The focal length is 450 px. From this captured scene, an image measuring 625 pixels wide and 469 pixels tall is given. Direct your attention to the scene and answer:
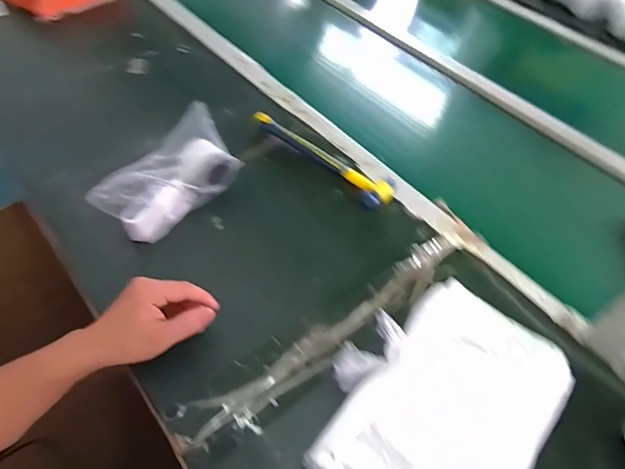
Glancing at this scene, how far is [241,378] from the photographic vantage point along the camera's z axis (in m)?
0.462

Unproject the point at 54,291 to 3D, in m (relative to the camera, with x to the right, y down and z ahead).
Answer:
(-0.476, 0.106, 0.824)

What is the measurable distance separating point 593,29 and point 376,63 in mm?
1067

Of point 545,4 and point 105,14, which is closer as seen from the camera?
point 105,14

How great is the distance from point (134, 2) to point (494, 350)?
927 millimetres

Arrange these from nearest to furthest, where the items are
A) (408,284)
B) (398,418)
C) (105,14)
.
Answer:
(398,418) → (408,284) → (105,14)

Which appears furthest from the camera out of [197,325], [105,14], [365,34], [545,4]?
[365,34]

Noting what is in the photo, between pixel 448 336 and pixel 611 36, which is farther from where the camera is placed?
pixel 611 36

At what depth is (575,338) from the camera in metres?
0.500

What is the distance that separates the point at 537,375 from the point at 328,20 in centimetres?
175.6

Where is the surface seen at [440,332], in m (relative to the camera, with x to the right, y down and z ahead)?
(0.127, 0.097, 0.441)

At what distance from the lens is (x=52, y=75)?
1.079m

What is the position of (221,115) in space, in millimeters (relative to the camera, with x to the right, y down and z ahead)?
(-150, -196, 737)

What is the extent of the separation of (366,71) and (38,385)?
1.892m

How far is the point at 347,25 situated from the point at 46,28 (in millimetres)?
1267

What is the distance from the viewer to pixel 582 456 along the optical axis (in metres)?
0.437

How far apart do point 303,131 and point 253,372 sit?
16.11 inches

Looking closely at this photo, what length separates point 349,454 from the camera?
389 mm

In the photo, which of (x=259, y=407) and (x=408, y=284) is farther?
(x=408, y=284)

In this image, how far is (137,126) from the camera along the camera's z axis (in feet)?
4.733

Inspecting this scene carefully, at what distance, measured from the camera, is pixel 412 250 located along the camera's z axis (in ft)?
1.886

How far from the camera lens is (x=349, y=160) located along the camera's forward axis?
68.8 cm

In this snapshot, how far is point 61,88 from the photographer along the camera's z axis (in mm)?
1148
